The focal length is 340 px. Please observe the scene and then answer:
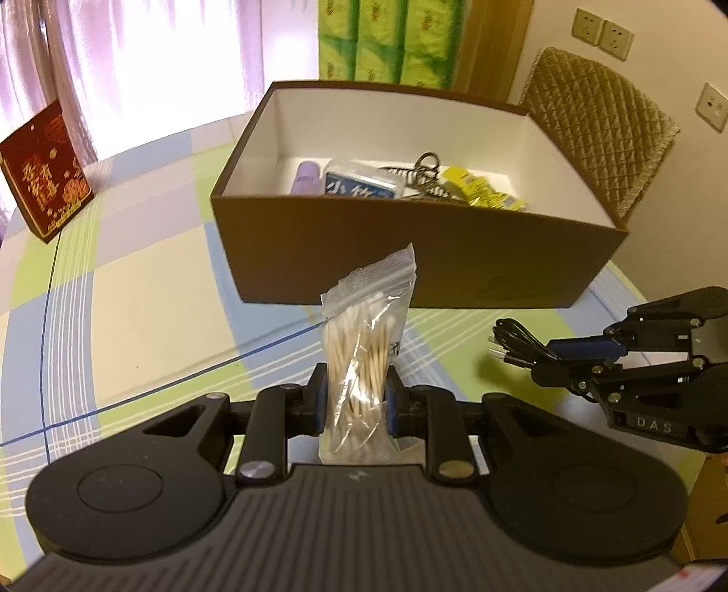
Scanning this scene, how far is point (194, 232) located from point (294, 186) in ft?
0.404

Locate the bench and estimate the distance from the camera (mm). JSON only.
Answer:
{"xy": [150, 292], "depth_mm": 289}

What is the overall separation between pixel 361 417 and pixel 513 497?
0.072 metres

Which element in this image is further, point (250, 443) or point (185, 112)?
point (185, 112)

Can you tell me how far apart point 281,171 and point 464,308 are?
280 millimetres

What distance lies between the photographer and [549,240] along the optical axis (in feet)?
0.761

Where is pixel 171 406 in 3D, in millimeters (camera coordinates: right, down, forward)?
(-147, 92, 228)

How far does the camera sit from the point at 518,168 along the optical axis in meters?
0.417

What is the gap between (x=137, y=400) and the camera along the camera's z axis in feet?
0.738

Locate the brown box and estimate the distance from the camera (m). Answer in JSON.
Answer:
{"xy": [455, 254], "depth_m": 0.245}

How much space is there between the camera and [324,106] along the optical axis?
37.3cm

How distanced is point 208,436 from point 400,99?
41.0 cm

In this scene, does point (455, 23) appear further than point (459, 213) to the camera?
Yes

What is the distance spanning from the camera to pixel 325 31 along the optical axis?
46.5 cm

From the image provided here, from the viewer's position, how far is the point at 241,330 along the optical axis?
27.6 centimetres

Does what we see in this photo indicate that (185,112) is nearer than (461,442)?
No

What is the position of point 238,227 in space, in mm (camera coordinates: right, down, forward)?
(-82, -43, 219)

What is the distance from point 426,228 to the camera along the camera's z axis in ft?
0.735

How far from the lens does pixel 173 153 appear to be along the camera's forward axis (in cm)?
44.0
